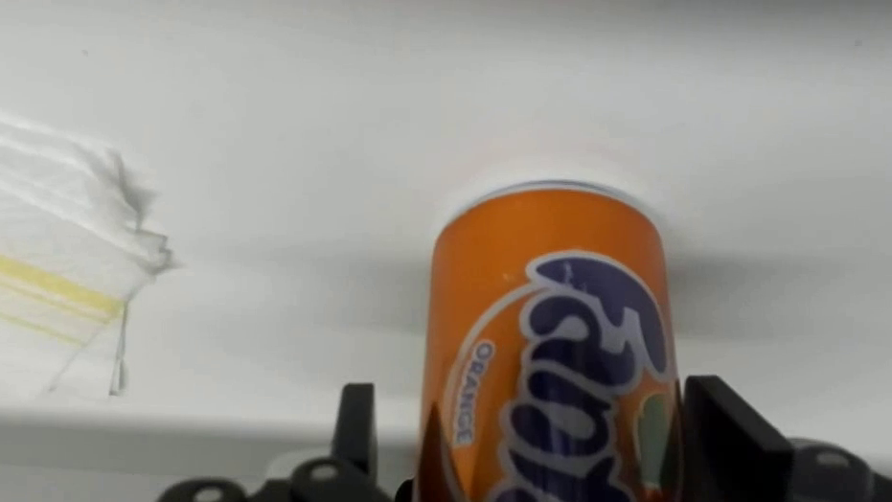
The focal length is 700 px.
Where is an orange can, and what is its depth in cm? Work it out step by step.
Pixel: (548, 364)
Endpoints: (422, 386), (676, 366)
Apparent span = √((676 - 422)² + (386 - 366)²) = 255 px
Actual span ≈ 5.3 cm
Distance from the camera = focal length · actual span / apparent span = 700 · 5.3 / 255 = 14.5 cm
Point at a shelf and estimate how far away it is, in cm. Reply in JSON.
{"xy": [280, 316], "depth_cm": 22.3}
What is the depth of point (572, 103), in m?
0.14
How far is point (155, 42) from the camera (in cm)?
13.3
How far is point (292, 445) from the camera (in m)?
0.33
